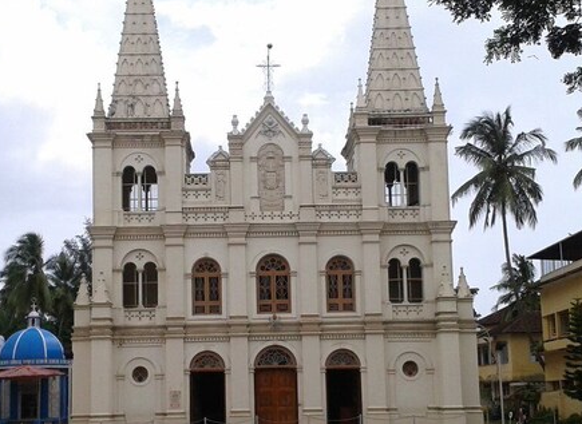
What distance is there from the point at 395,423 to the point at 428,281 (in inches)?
226

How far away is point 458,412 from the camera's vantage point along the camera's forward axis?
38180mm

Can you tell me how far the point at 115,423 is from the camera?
3836cm

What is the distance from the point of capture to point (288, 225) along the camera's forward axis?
40.1 meters

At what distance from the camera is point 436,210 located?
4046 cm

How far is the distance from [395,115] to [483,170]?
8.23m

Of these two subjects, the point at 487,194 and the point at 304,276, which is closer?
the point at 304,276

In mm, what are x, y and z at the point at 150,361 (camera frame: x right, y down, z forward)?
(-5475, 5839, 39058)

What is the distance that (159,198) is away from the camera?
4033 cm

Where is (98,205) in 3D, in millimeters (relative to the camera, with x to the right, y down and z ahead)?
(-7677, -264, 40120)

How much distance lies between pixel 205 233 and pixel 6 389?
18.7 m

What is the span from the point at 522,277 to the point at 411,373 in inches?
792

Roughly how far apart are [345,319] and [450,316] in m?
4.03

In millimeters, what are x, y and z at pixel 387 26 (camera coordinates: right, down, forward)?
(4096, -7909, 43408)

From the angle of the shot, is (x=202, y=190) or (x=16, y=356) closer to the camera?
(x=202, y=190)

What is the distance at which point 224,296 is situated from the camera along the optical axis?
39.5m

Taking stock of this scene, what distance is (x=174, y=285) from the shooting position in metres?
39.4

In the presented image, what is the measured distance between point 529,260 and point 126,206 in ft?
73.6

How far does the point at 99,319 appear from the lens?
38.6 metres

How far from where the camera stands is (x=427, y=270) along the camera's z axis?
1580 inches

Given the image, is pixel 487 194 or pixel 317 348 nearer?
pixel 317 348
